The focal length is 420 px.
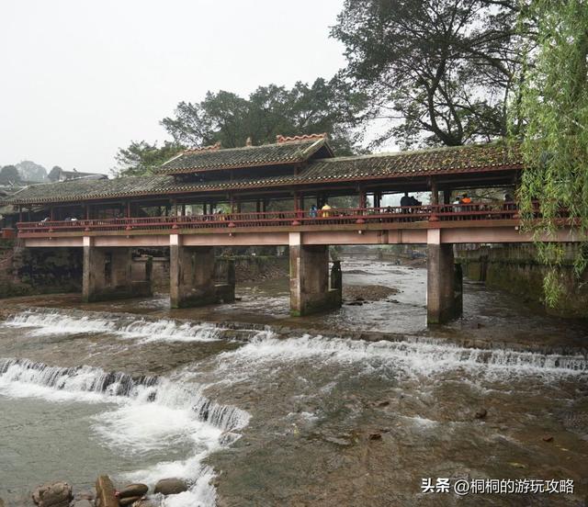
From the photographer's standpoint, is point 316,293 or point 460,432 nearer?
point 460,432

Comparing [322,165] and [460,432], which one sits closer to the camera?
[460,432]

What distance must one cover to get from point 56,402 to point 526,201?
14.0m

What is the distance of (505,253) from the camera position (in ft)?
102

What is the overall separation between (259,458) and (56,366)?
10.1 metres

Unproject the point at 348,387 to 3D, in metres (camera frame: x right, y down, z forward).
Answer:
(1.59, 3.88, 12.09)

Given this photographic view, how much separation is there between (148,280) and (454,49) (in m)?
25.9

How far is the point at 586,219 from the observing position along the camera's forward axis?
26.2 feet

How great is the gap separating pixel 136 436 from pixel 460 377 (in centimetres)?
919

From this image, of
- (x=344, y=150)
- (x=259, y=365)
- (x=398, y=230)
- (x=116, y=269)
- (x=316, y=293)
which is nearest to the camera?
(x=259, y=365)

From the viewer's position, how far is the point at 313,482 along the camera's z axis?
7.37 metres

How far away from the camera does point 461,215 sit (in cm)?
1736

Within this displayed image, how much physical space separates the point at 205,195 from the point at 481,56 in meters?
17.5

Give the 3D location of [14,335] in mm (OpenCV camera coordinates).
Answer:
(-13432, 3948, 19984)

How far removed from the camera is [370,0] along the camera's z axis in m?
24.2

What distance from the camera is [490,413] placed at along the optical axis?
392 inches

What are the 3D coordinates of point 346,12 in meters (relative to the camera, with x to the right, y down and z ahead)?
(3.25, -14.84, 25.61)

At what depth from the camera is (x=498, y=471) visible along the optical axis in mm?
7480

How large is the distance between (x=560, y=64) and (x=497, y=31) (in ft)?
57.4

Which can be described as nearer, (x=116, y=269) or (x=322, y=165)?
(x=322, y=165)

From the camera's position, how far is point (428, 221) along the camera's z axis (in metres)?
18.3

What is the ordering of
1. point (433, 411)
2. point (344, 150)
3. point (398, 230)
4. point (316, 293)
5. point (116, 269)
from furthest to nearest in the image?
point (344, 150) → point (116, 269) → point (316, 293) → point (398, 230) → point (433, 411)

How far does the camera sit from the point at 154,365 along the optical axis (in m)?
14.6
